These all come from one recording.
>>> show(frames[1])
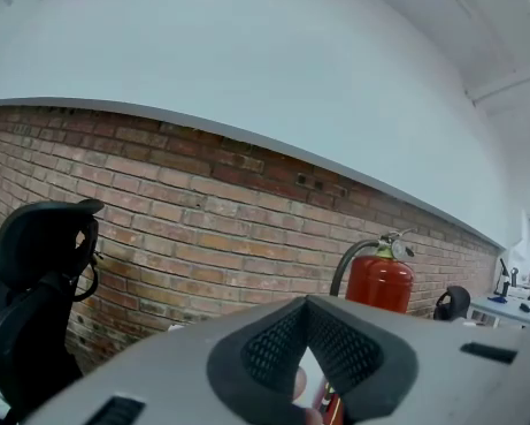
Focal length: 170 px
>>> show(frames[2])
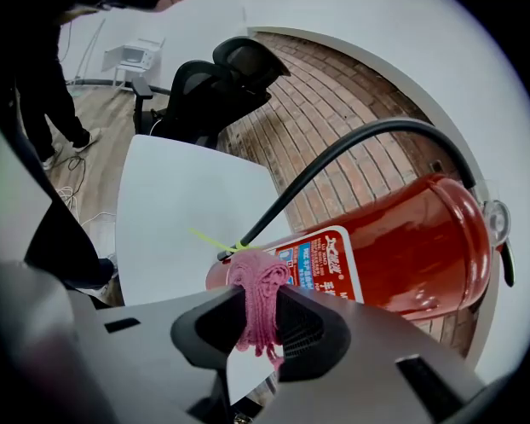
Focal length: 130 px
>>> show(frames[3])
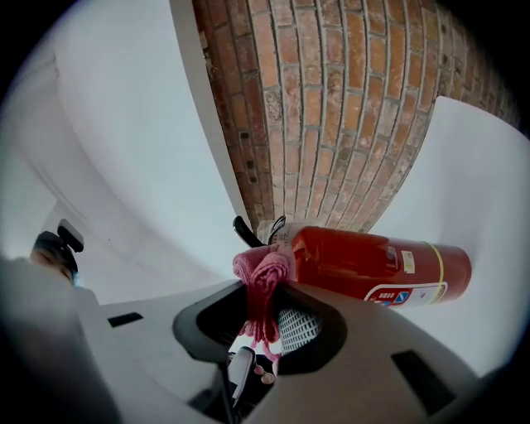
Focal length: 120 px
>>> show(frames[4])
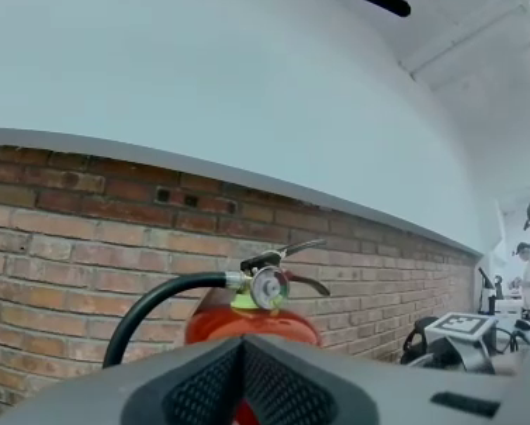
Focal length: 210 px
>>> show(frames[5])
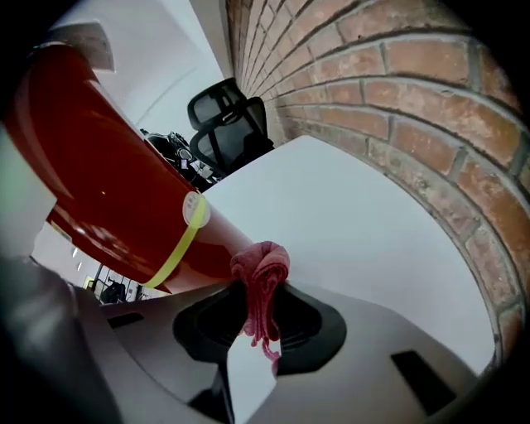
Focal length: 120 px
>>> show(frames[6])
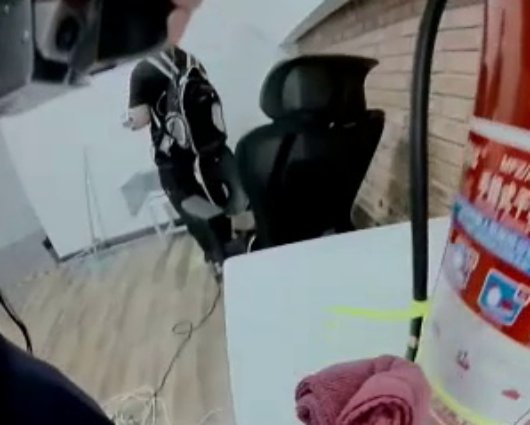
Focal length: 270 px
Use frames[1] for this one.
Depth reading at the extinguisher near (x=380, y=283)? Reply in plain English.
The depth is 9.6 in.
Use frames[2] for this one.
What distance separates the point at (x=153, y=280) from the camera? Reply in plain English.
Roughly 7.6 in from the viewpoint.
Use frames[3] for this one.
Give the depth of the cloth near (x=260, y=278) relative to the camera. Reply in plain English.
The camera is 3.7 in from the cloth near (x=260, y=278).
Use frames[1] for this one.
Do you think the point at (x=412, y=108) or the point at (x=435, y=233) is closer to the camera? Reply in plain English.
The point at (x=412, y=108) sits closer.
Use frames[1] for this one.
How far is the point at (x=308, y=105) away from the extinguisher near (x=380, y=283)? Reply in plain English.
The distance is about 21.7 in.
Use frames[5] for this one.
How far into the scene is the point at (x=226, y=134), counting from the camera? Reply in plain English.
About 23.9 in.
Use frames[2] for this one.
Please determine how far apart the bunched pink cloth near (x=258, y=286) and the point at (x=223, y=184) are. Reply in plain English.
About 15.5 in.
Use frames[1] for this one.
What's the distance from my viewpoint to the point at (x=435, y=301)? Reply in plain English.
I'd say 30.9 in.
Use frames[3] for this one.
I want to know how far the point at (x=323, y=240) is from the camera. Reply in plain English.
I'd estimate 6.2 in.
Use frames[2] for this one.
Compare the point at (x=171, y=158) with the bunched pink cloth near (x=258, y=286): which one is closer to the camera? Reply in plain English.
The bunched pink cloth near (x=258, y=286).
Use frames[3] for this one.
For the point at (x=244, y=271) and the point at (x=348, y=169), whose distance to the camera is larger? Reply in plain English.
The point at (x=348, y=169) is the more distant one.
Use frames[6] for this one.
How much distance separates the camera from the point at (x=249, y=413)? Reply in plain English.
Looks like 10.9 in.
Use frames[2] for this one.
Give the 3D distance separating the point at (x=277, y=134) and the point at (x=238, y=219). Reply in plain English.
approx 21.5 in
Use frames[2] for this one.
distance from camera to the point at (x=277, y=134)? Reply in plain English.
Estimated at 26.2 in.
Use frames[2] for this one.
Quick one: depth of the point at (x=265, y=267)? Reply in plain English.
Somewhere near 3.8 in.
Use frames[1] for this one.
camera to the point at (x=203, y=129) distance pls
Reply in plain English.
It's roughly 21.5 in from the lens.
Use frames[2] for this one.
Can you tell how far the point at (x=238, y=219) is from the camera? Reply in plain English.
Maybe 16.2 in.
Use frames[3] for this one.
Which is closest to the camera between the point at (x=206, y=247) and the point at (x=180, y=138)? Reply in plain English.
The point at (x=180, y=138), it seems.
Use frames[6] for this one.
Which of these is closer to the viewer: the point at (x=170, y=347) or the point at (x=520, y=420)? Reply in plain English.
The point at (x=520, y=420), I think.
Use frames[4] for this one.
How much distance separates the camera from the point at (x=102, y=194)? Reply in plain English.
It's 17.5 in away.
